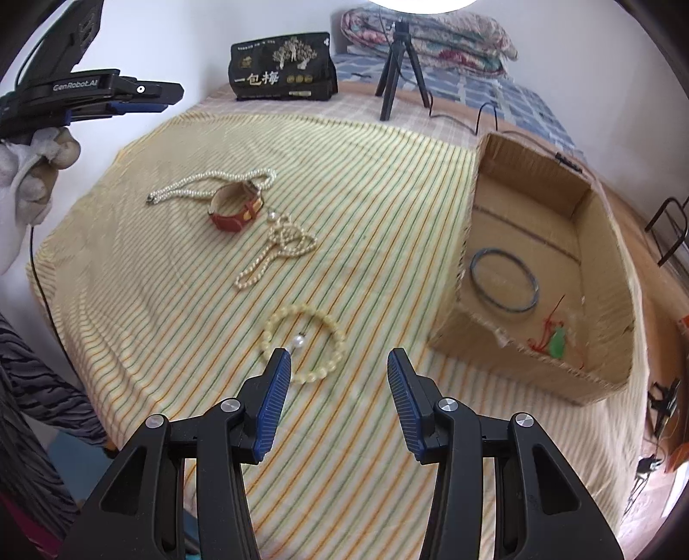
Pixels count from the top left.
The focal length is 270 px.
In this picture, how far from the camera is point [428, 134] in m?
0.343
What's the as-the-crow-flies distance from point [220, 278] to point [480, 360] in m?
0.211
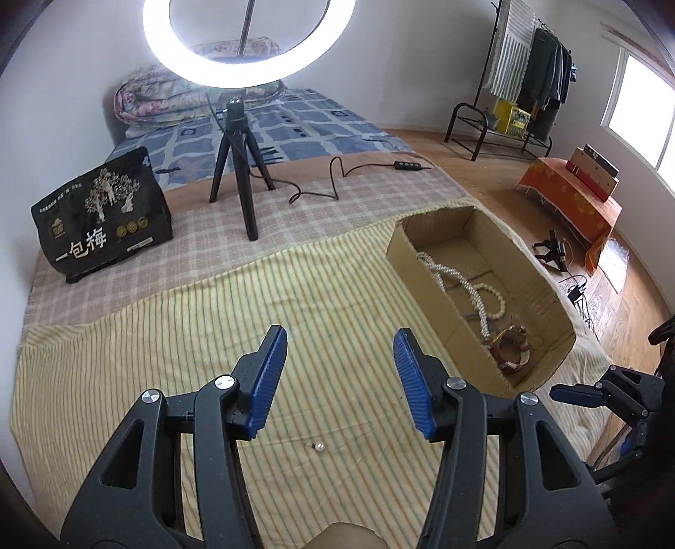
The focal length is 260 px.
In this picture, how far from the camera is point [260, 90] in m?
0.841
What's the as-the-crow-flies distance from point [306, 47] to point [260, 90] in m?
0.798
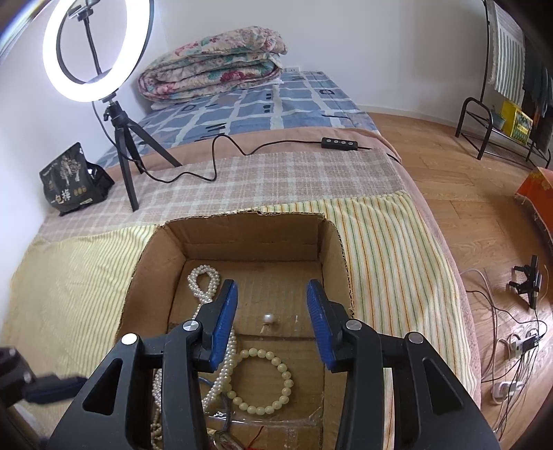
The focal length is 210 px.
In this picture, how far from the camera is point [316, 153] in m?
0.347
What's the as-the-crow-flies distance from point [328, 264] to point [138, 280] in m?
0.168
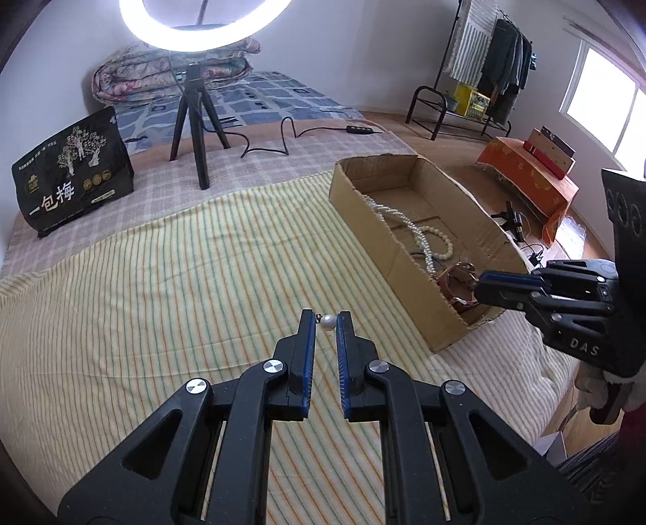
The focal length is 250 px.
In this picture, how far from the camera is point [527, 184] in m?
1.127
What's the as-the-crow-flies distance from point [240, 128] to point [268, 150] in m?
0.145
